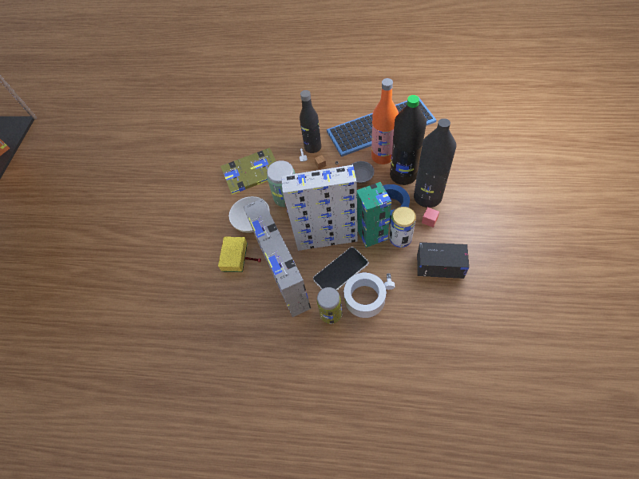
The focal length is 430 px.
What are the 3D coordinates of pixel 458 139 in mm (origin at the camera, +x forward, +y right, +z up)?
(1451, 468, 337)

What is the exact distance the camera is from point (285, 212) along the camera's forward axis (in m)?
1.360

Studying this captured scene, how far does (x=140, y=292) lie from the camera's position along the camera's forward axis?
126.1 centimetres

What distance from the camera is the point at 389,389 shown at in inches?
41.94

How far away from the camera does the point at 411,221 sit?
1162 mm

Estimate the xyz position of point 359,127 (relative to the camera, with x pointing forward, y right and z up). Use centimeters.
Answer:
(149.4, 14.0, 38.8)

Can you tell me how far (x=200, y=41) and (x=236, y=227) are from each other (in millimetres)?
1021

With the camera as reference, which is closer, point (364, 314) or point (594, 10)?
point (364, 314)

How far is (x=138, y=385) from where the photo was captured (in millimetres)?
1123

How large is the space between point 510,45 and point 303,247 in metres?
1.168

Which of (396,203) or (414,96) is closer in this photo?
(414,96)

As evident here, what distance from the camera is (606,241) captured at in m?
1.217

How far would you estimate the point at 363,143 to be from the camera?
1.456 metres

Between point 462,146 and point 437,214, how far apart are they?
0.317 meters

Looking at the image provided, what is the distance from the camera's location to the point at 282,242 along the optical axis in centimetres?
108.8

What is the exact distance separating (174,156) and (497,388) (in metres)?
1.240

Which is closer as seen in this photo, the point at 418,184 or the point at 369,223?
the point at 369,223
